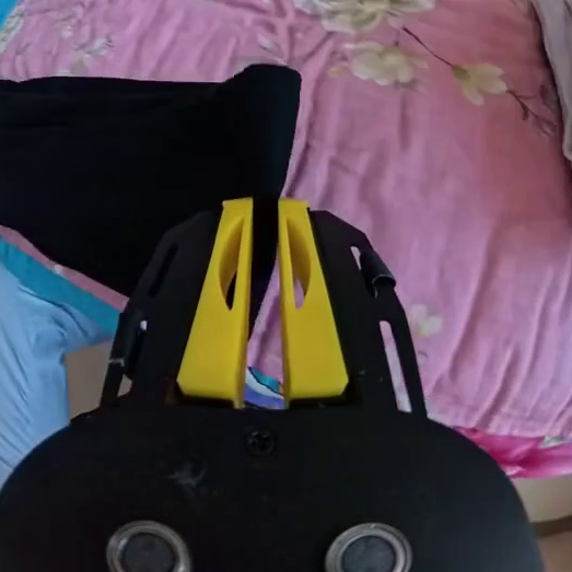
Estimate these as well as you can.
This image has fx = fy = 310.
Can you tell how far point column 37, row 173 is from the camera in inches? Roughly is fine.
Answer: 9
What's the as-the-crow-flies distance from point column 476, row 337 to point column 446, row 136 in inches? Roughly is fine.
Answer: 6
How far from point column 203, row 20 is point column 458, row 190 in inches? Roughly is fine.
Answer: 11
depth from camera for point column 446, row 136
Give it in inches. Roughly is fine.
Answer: 7
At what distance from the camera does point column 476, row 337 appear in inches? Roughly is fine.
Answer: 8
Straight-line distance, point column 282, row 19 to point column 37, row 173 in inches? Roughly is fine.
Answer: 12
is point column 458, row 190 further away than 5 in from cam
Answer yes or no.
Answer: Yes
